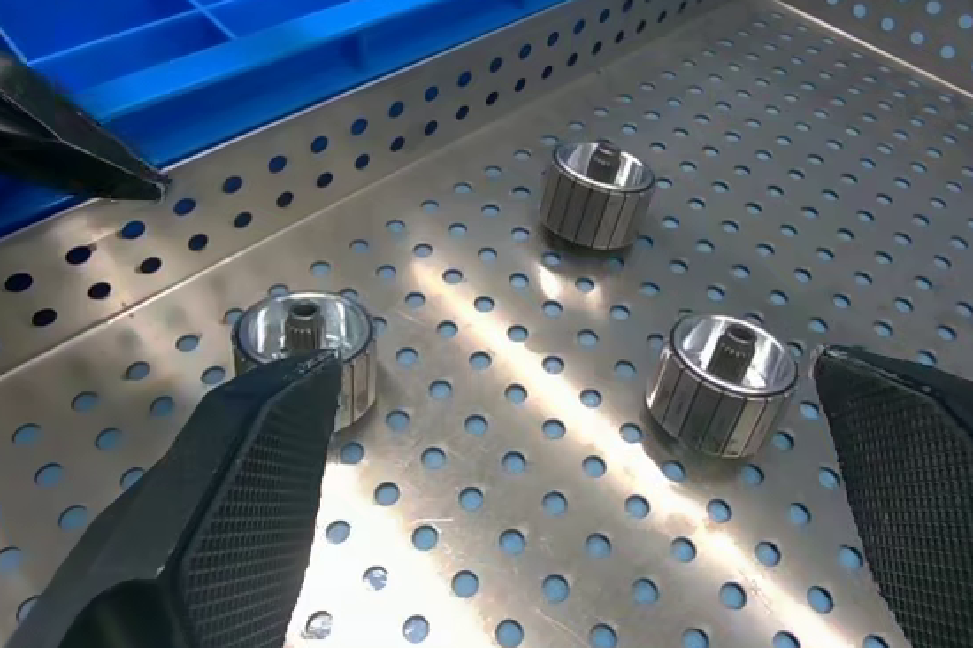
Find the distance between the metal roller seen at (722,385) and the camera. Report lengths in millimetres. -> About 186 millimetres.
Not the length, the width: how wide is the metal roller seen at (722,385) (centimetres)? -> About 3.6 centimetres.
